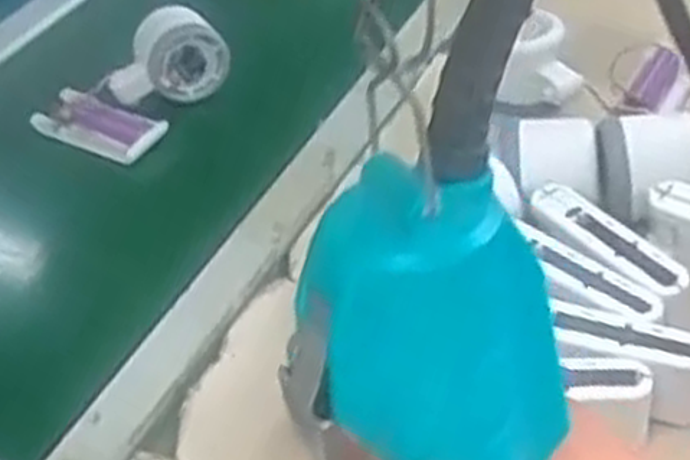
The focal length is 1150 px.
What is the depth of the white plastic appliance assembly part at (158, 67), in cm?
81.0
